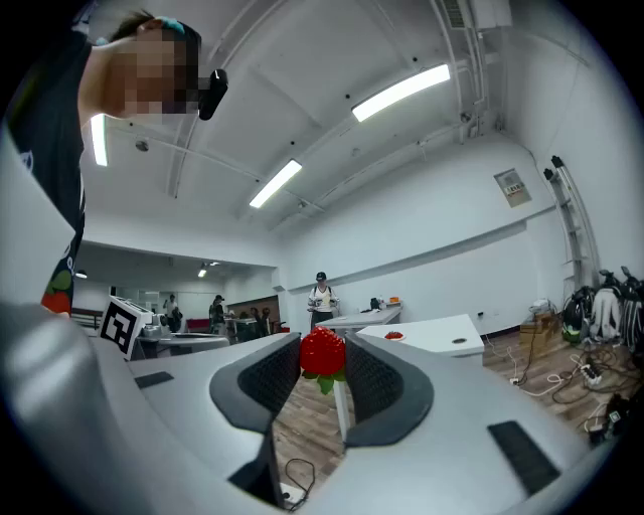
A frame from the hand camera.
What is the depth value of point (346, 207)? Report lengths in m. 3.018 metres
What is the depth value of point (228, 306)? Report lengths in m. 6.022 metres
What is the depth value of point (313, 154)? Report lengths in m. 2.095 metres
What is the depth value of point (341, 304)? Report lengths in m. 2.955 metres
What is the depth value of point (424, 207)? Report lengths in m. 2.078 metres
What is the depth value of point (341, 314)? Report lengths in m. 2.927 metres
